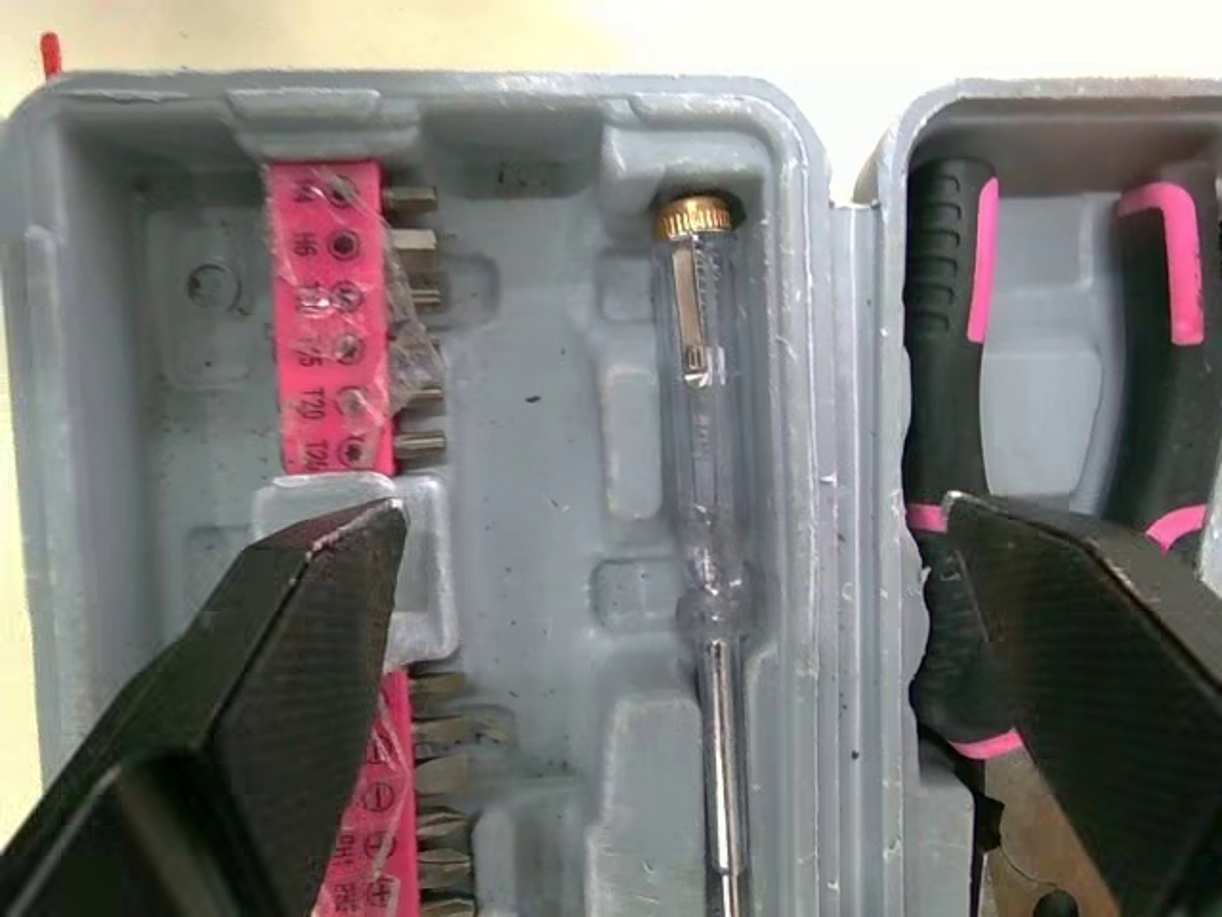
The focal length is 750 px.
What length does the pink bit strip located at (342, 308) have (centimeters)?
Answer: About 4.6 cm.
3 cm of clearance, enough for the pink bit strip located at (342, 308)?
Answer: yes
